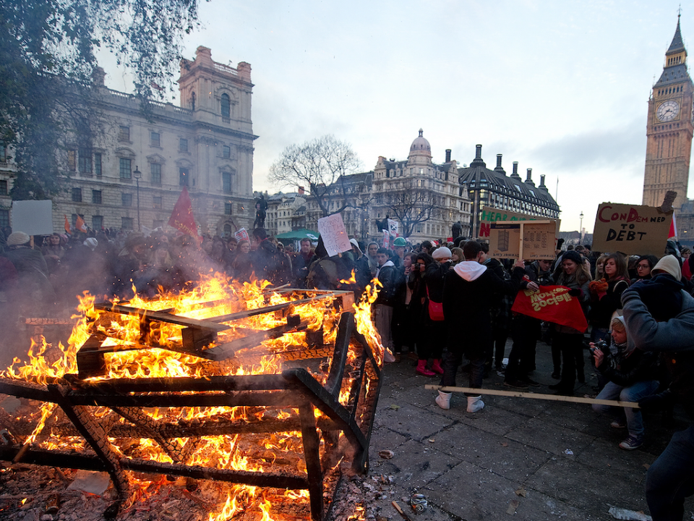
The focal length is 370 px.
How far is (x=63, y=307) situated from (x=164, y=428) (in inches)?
218

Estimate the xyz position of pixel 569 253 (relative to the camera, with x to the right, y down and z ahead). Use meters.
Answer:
(3.36, -0.10, 5.54)

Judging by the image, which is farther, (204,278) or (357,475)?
(204,278)

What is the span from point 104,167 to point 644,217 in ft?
162

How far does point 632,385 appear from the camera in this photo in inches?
153

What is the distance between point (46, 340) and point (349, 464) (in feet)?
11.1

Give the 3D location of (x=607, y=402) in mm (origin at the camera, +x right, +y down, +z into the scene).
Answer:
(2393, 1305, 3360)

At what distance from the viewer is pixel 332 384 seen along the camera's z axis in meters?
2.17

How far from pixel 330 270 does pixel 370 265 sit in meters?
1.19

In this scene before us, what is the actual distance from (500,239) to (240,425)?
458cm

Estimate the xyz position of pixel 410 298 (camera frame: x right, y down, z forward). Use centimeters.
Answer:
(115, 68, 658)

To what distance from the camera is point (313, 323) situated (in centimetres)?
309

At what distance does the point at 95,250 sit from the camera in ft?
32.3

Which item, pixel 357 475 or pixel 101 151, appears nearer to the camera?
pixel 357 475

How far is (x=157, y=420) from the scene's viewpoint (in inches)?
102

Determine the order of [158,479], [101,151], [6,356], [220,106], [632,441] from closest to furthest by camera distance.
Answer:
[158,479]
[632,441]
[6,356]
[220,106]
[101,151]

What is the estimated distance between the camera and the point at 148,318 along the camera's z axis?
247 centimetres

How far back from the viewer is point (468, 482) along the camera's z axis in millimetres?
3160

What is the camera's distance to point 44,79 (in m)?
7.44

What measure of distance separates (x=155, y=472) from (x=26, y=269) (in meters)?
5.39

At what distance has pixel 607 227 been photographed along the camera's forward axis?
5.56m

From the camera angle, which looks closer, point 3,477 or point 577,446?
point 3,477

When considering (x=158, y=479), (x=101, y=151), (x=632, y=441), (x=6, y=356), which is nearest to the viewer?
(x=158, y=479)
